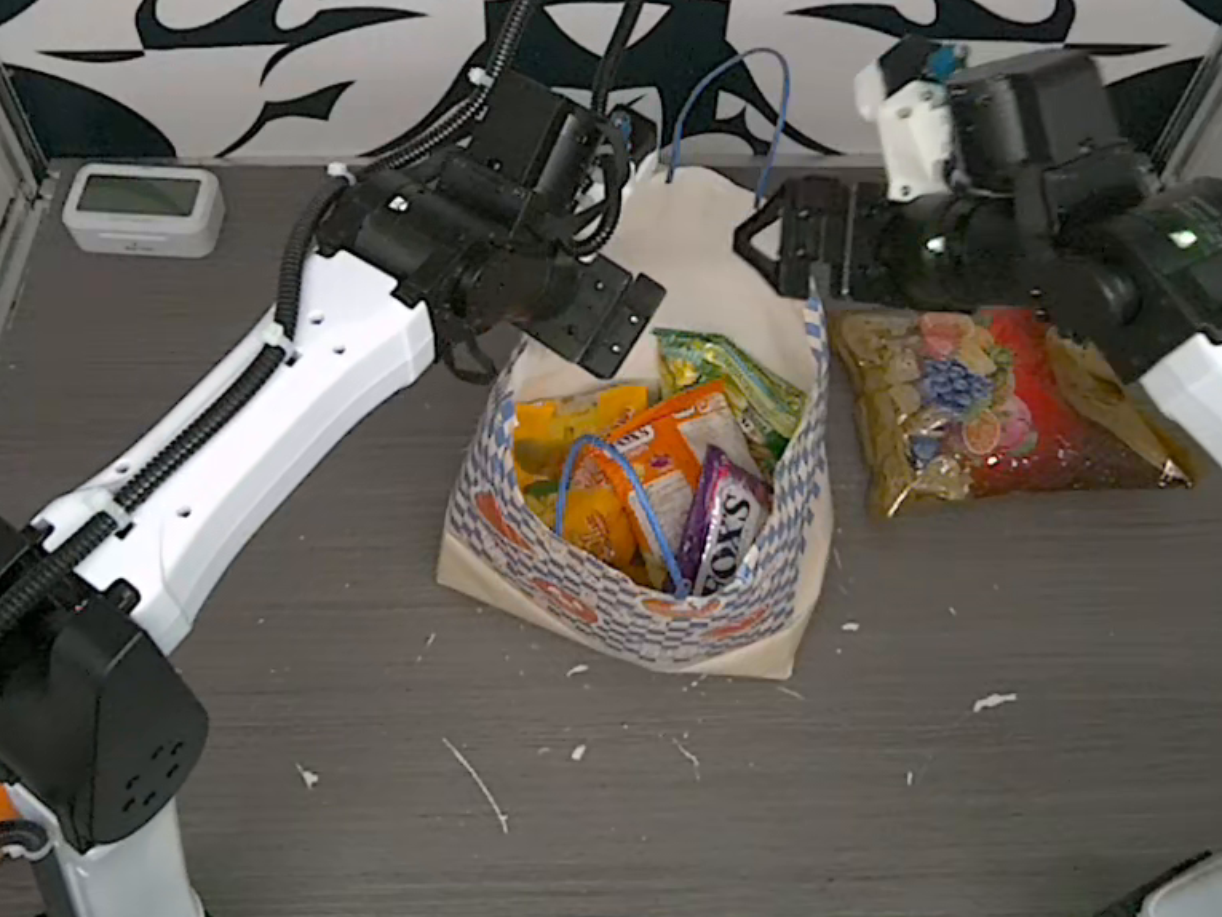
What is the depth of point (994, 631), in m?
0.94
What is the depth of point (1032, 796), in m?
0.84
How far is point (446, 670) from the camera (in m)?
0.91
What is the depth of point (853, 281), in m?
0.64
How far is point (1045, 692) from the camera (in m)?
0.89
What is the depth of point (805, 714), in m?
0.89
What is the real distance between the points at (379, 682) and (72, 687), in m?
0.48
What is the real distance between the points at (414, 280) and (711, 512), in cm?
36.7
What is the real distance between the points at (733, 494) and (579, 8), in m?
0.52
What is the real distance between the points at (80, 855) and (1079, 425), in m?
0.79
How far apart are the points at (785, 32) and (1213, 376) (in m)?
0.72
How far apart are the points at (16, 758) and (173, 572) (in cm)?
10.3
